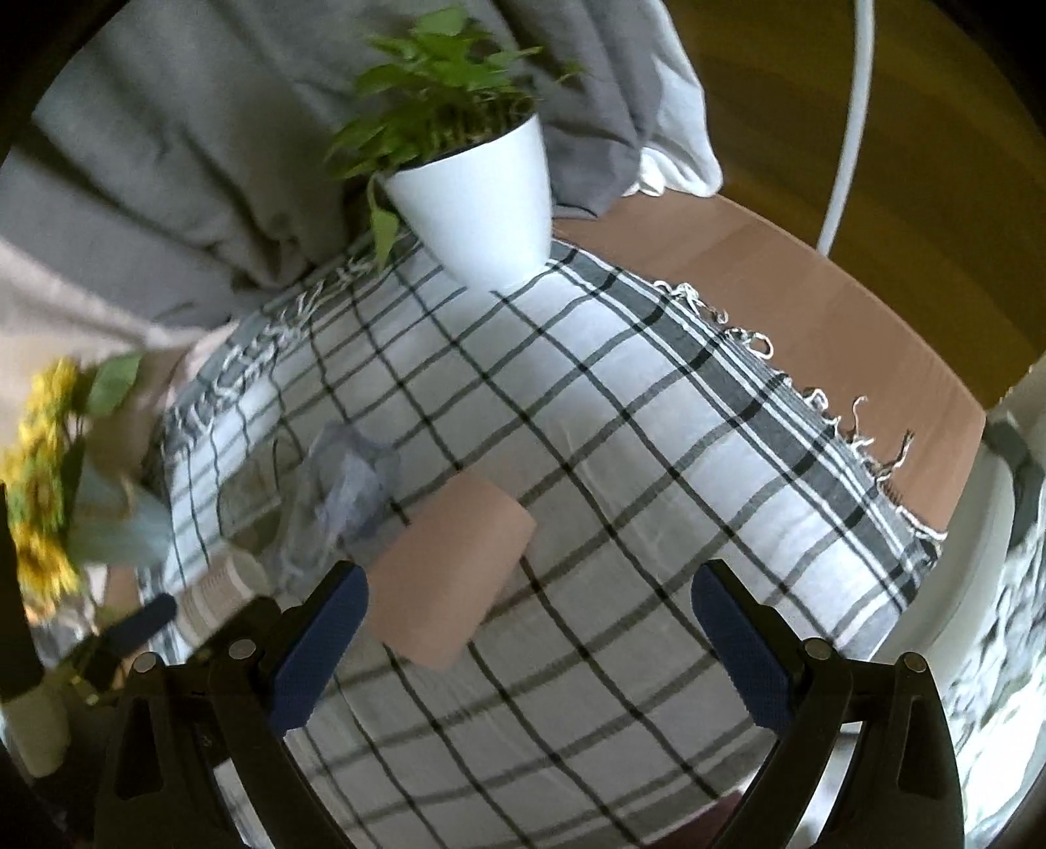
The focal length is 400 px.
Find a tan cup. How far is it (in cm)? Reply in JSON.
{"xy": [441, 576], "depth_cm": 20.4}
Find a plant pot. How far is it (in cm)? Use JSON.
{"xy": [477, 208], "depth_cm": 27.3}
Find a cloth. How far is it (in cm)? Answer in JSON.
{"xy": [655, 449], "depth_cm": 27.0}
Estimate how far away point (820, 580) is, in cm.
20.3
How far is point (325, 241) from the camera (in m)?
0.375
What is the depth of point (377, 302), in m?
0.407
